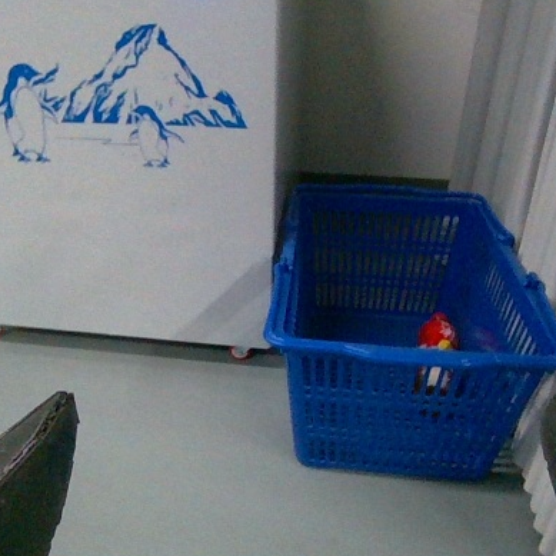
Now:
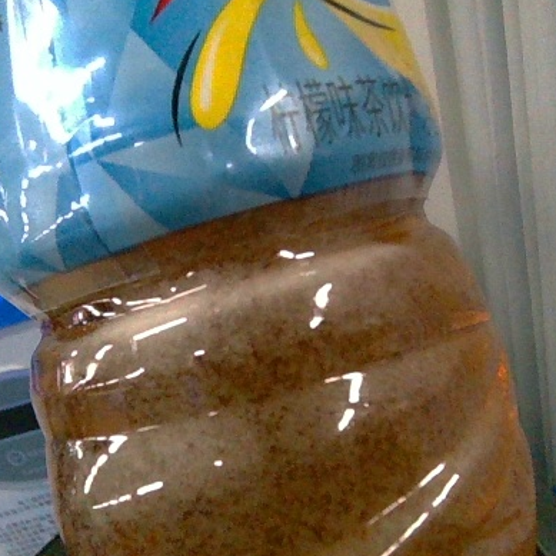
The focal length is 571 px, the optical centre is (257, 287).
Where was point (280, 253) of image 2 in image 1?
out of view
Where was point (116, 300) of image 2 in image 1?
out of view
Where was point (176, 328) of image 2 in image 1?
out of view
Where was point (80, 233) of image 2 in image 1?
out of view
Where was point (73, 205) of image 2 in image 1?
out of view
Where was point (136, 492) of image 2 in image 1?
moved
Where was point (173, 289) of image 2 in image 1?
out of view
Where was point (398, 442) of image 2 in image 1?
moved
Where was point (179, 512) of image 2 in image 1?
moved
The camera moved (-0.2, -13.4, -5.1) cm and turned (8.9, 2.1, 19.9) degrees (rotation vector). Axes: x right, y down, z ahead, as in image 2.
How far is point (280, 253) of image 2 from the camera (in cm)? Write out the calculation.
Match in image 1: out of view, so can't triangulate
Depth: about 6.5 cm
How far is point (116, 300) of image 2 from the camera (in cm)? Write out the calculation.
Match in image 1: out of view, so can't triangulate
Depth: about 6.8 cm
